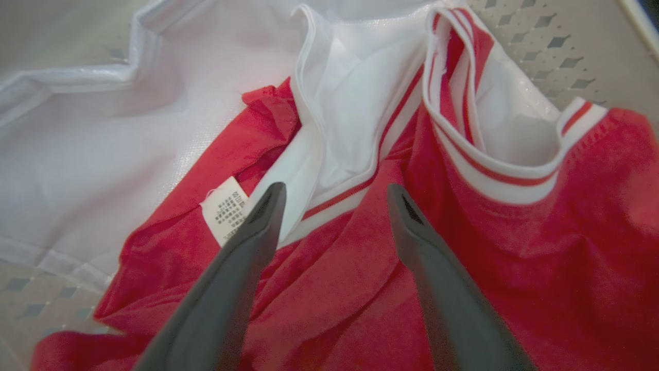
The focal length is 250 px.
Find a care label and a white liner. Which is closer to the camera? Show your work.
Care label: pixel (226, 205), depth: about 13.6 cm
White liner: pixel (76, 155), depth: about 10.1 cm
Comparison: 10.1 < 13.6
Closer to the camera: white liner
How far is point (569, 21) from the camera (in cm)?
11.1
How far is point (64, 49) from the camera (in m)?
0.081
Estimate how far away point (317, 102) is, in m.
0.142
